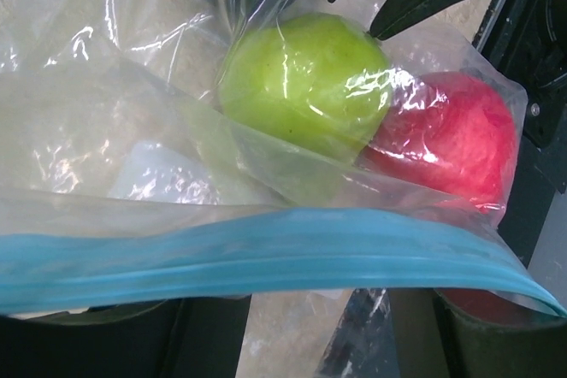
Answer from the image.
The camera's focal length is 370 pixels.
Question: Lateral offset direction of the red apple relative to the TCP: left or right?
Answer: For the red apple, it's right.

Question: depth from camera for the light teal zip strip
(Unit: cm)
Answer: About 8.9 cm.

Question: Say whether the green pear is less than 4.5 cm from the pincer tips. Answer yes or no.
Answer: No.

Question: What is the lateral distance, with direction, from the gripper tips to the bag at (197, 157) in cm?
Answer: My estimate is 5.9 cm left.

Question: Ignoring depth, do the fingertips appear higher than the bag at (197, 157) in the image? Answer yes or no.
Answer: No.

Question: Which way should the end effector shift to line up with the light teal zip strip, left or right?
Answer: Left, that's it.

